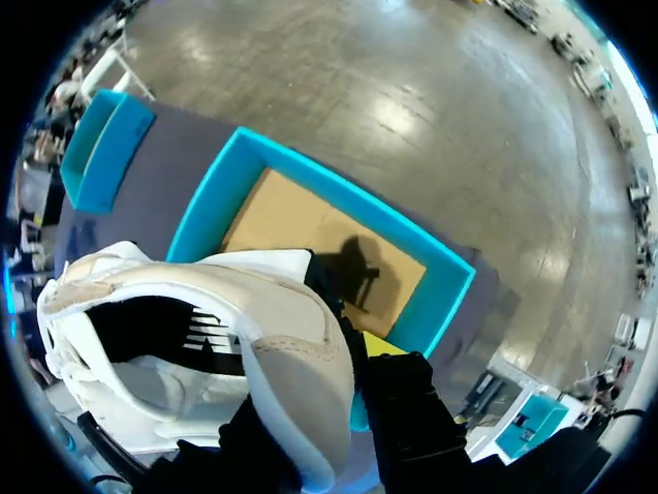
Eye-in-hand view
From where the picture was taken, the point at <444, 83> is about 1.205 metres away.
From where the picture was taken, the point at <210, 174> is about 0.238 metres away.
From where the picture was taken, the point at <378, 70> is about 1.187 metres away.
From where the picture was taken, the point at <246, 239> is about 0.372 metres away.
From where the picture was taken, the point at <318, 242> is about 0.374 metres away.
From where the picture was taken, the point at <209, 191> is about 0.255 metres away.
